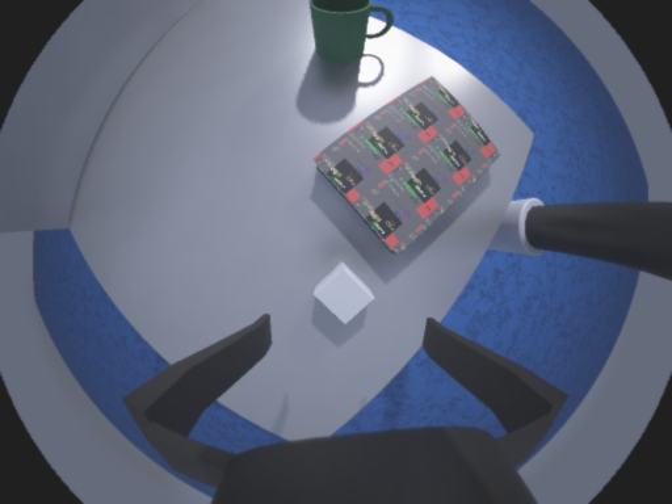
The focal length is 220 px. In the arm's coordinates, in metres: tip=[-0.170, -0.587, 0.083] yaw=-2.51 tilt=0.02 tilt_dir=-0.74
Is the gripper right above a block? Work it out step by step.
Block: at (343, 293)
Going straight down, the gripper lands at: (345, 293)
Gap right in the image ≈ -0.002 m
Gap up in the image ≈ 0.000 m
Image right, in the arm's axes = (cos(yaw), sin(yaw)) = (cos(-2.51), sin(-2.51)) = (-0.807, -0.590)
Image up, in the arm's axes = (-sin(yaw), cos(yaw)) = (0.590, -0.807)
Move = gap right * image right + gap up * image up = -0.002 * (-0.807, -0.590) + 0.000 * (0.590, -0.807) = (0.002, 0.001) m
New position = tip + move = (-0.170, -0.587) + (0.002, 0.001) = (-0.168, -0.586) m
Distance to move = sqrt(0.002^2 + 0.001^2) = 0.002 m
Lined up (within 0.02 m)? 0.002 < 0.02, so yes
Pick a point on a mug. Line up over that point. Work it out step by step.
Mug: at (344, 28)
Going straight down, the gripper lands at: (345, 293)
Gap right in the image ≈ -0.011 m
Gap up in the image ≈ 0.317 m
Image right, in the arm's axes = (cos(yaw), sin(yaw)) = (cos(-2.51), sin(-2.51)) = (-0.807, -0.590)
Image up, in the arm's axes = (-sin(yaw), cos(yaw)) = (0.590, -0.807)
Move = gap right * image right + gap up * image up = -0.011 * (-0.807, -0.590) + 0.317 * (0.590, -0.807) = (0.196, -0.249) m
New position = tip + move = (-0.170, -0.587) + (0.196, -0.249) = (0.026, -0.836) m
Distance to move = sqrt(0.196^2 + (-0.249)^2) = 0.317 m
Already lined up (within 0.02 m)? 0.317 >= 0.02, so no
